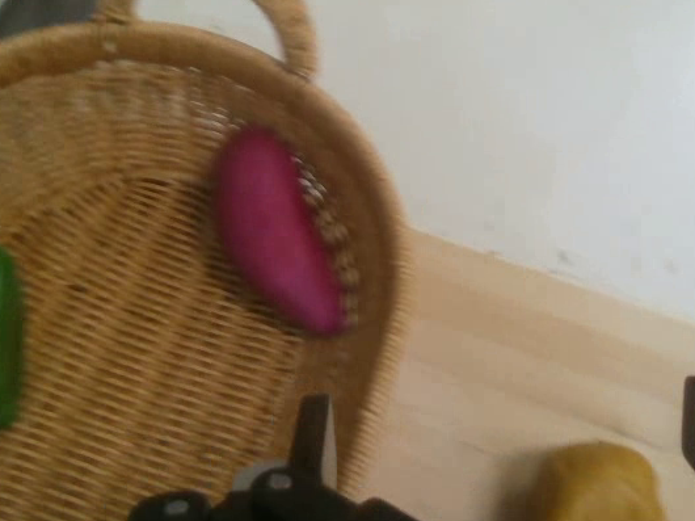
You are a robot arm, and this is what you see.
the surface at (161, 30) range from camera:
384 mm.
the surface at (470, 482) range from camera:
377 mm.
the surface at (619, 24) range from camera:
516 mm.
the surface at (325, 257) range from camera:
389 mm.
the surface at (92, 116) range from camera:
416 mm.
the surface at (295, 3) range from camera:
358 mm.
